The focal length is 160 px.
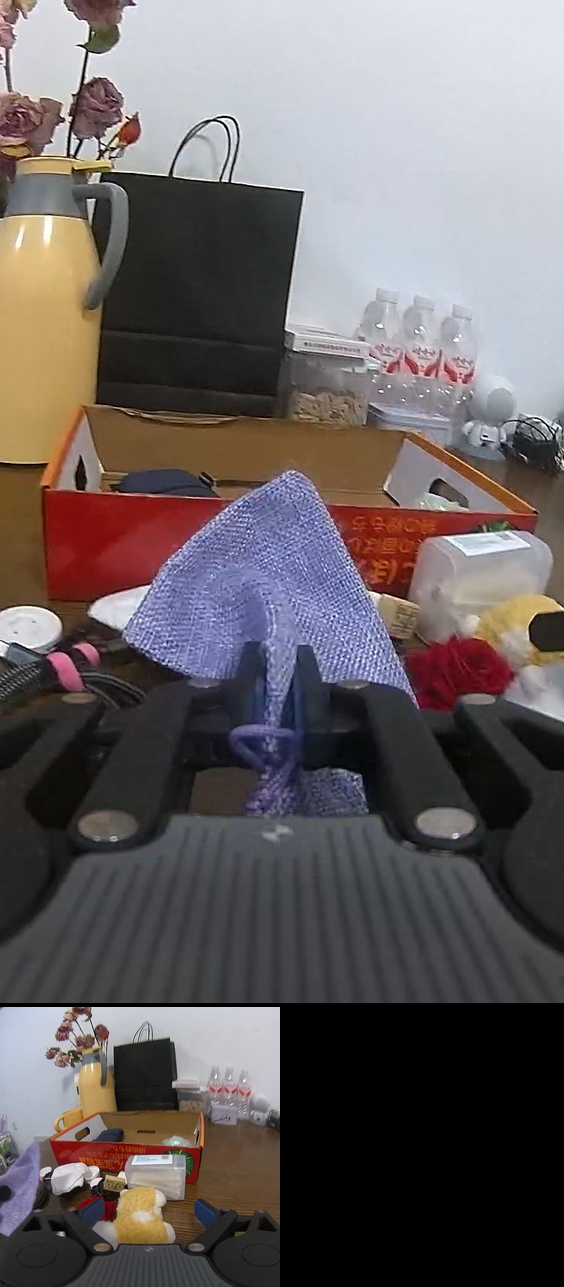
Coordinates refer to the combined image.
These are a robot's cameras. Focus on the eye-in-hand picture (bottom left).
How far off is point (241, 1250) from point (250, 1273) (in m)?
0.013

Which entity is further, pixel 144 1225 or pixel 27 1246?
pixel 144 1225

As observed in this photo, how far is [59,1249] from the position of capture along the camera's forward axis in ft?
0.153

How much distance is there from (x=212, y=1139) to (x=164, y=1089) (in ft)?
0.914

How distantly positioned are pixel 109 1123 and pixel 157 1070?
27.5cm

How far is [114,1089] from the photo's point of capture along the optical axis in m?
0.600

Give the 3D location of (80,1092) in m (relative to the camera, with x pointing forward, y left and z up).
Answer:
(0.564, 0.232, 0.215)

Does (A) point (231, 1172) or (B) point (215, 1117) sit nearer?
(A) point (231, 1172)

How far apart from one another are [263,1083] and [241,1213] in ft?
2.059

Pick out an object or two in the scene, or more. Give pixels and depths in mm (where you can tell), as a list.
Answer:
- red rose (109, 1209)
- red cardboard box (128, 1151)
- small wooden block (114, 1186): 241 mm
- clear plastic container (157, 1175)
- white cloth (69, 1178): 270 mm

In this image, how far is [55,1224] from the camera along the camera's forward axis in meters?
0.073

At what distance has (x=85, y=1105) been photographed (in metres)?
0.568

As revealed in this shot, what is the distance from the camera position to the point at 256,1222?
0.061 m

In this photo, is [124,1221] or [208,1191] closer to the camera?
[124,1221]

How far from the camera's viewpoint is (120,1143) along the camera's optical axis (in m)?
0.265

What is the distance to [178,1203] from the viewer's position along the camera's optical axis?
0.734 feet

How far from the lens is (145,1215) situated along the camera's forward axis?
143mm

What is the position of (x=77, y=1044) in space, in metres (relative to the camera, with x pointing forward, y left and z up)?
(0.510, 0.255, 0.415)
